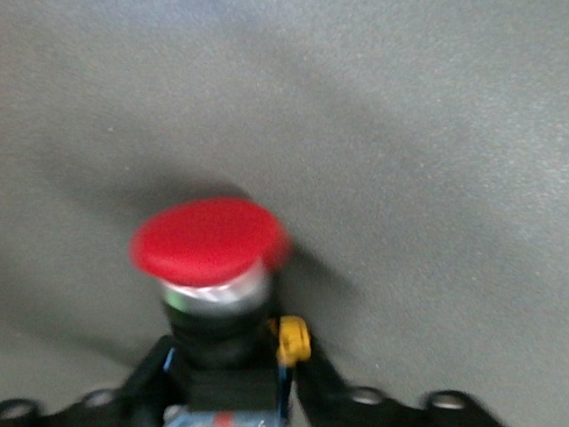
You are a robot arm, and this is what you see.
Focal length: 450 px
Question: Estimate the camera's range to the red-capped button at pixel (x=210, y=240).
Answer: 101mm

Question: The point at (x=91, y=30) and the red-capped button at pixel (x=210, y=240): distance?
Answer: 64mm

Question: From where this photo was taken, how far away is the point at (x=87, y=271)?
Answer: 139mm

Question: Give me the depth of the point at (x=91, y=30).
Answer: 114mm

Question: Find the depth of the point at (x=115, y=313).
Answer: 145mm

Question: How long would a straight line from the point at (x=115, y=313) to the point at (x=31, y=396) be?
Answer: 50mm

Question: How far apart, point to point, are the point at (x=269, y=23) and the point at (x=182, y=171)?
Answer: 46mm

